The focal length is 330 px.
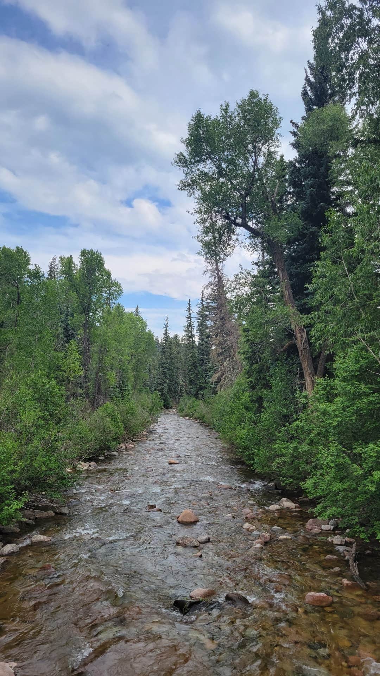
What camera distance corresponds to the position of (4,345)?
96.9ft

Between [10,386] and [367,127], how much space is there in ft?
42.7

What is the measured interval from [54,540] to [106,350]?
26.1 m

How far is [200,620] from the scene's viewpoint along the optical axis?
160 inches

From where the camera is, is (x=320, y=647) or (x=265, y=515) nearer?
(x=320, y=647)

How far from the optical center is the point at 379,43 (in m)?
9.86

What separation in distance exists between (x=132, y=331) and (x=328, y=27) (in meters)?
38.9

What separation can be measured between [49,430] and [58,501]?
5.64 feet

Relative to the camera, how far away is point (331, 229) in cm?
970

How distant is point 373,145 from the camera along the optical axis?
9.68 m

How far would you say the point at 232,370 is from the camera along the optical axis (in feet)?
87.7

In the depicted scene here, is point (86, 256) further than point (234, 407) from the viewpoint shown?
Yes

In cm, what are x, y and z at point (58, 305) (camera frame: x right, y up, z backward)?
(-1298, 318, -3241)

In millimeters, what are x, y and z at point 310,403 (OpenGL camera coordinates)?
(2901, -1571, -7898)

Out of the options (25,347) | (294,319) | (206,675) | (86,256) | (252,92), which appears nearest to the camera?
(206,675)

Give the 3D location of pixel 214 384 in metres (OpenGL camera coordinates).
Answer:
(2.81, -5.40, -38.31)

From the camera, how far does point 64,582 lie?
4809 millimetres

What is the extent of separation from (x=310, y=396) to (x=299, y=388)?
4.12 m

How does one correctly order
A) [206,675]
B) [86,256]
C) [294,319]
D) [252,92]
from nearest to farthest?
[206,675] → [294,319] → [252,92] → [86,256]

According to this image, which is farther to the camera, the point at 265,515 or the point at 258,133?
the point at 258,133

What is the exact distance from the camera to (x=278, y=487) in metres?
10.2

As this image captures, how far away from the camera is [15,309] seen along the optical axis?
29.0m

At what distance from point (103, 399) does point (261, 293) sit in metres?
20.4
